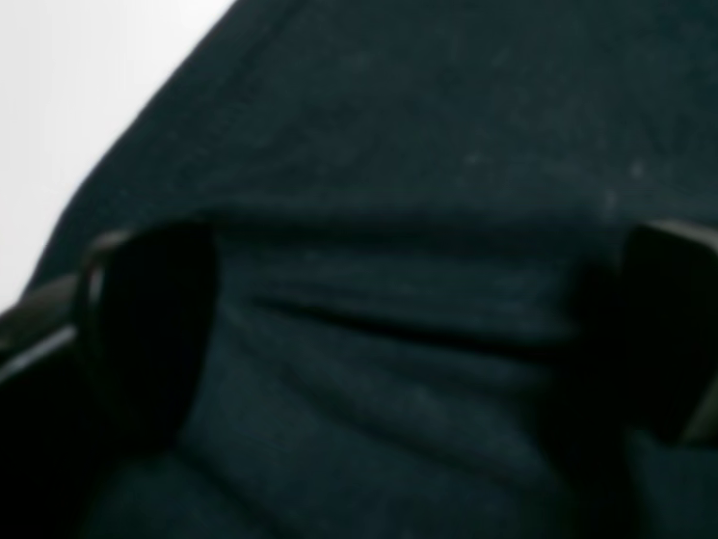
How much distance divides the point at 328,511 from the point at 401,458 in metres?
0.016

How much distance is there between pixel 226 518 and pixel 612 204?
0.310 ft

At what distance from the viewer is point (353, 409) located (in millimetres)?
99

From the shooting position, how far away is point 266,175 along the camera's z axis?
0.350ft

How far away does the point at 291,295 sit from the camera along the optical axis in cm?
10.3

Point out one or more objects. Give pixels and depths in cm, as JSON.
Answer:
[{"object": "t-shirt", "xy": [529, 110], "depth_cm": 10.9}]

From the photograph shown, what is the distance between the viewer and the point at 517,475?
94 mm

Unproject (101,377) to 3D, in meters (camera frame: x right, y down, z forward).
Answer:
(-0.032, 0.014, 0.069)

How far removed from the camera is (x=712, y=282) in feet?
0.204

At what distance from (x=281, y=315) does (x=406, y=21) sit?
0.068 m

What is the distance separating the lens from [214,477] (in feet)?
0.317

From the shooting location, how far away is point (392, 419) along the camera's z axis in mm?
98

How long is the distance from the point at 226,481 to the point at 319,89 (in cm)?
7.9

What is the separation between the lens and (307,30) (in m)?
0.112

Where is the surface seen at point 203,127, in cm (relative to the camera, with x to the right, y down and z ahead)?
(-3.0, -2.8, 10.8)

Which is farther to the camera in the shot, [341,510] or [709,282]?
[341,510]

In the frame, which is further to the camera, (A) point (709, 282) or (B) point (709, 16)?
(B) point (709, 16)
